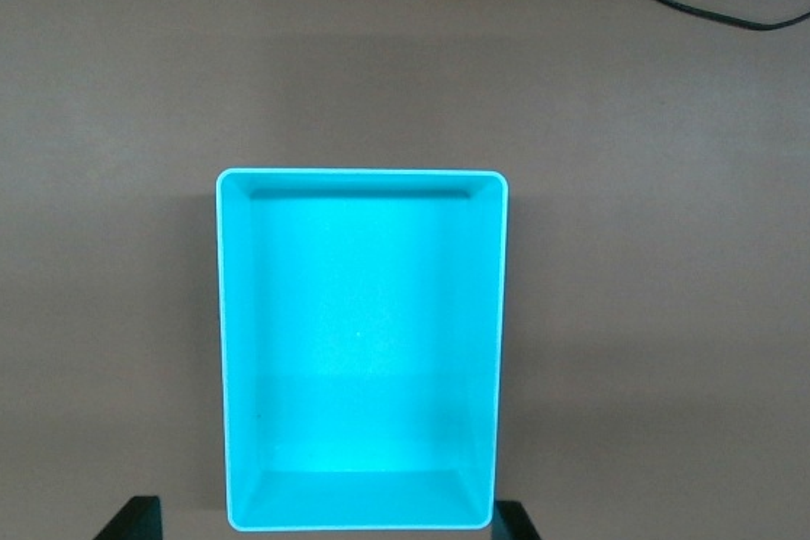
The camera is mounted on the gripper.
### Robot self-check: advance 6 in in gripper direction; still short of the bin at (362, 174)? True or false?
true

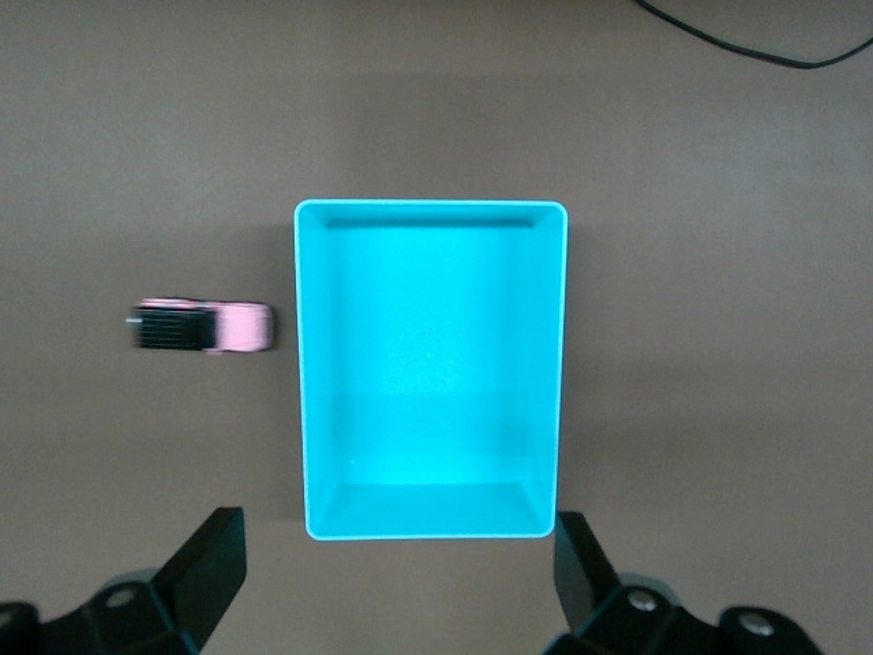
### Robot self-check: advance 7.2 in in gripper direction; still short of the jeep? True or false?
true

